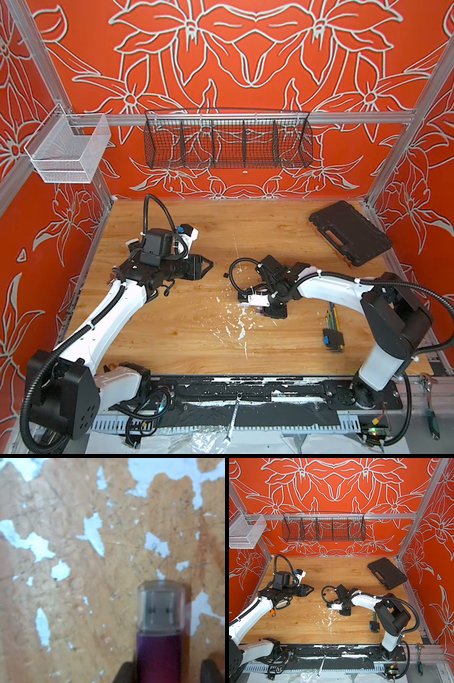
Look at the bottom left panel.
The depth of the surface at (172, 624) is 9.2 cm.
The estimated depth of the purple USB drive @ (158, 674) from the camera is 9.9 cm.
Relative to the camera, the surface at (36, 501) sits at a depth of 9.3 cm.
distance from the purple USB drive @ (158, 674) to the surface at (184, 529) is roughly 5.2 cm
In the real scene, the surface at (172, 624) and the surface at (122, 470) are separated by 5.4 cm, point to point.
